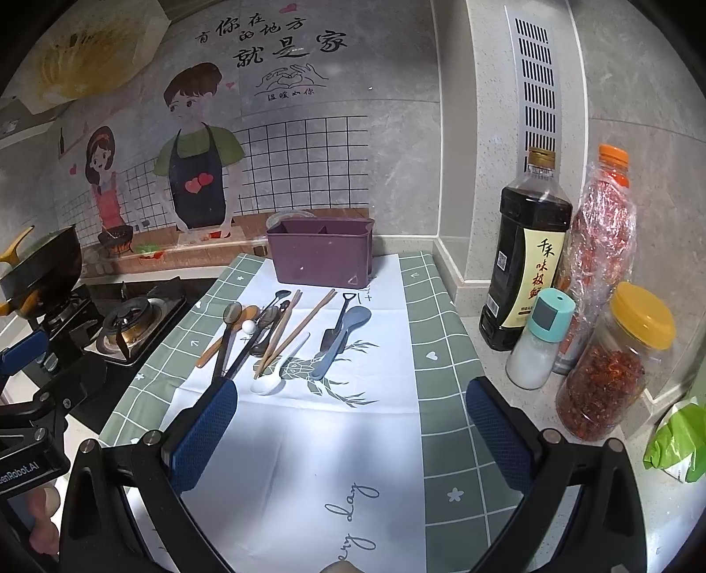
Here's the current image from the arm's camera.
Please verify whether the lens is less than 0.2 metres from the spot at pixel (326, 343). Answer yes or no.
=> no
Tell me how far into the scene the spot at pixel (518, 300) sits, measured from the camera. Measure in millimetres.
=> 288 millimetres
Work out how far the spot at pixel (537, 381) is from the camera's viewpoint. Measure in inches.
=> 10 inches
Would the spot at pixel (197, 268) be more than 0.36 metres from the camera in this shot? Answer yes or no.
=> yes
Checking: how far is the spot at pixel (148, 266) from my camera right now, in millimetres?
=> 628 millimetres
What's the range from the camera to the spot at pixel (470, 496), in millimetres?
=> 168 millimetres
